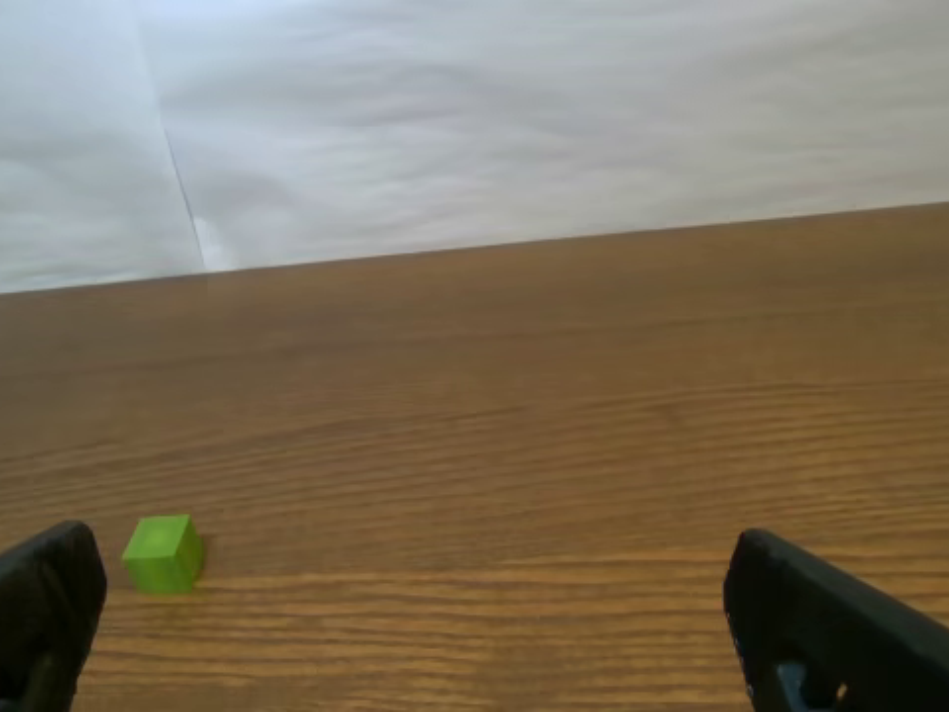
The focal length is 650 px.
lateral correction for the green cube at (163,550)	left: 4.9 inches
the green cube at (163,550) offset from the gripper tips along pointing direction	6.2 inches
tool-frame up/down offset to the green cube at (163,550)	down: 6.2 inches
